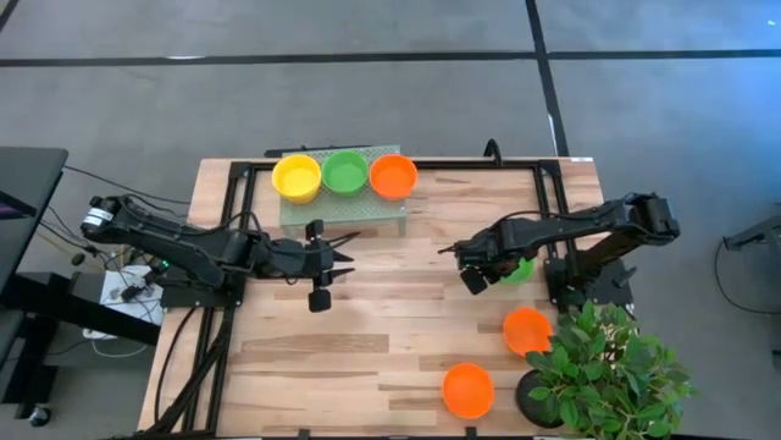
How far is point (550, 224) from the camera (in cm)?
72.0
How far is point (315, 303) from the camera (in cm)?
75.9
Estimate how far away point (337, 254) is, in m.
0.822
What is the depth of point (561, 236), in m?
0.709
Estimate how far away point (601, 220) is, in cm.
67.4
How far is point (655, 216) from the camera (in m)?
0.673
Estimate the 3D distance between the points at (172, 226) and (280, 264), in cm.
21.0
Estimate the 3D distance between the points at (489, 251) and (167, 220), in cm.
60.9
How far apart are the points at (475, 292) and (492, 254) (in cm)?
14.8
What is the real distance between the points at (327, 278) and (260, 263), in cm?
14.5
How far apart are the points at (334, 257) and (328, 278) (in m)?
0.051
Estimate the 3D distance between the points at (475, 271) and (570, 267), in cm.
22.5
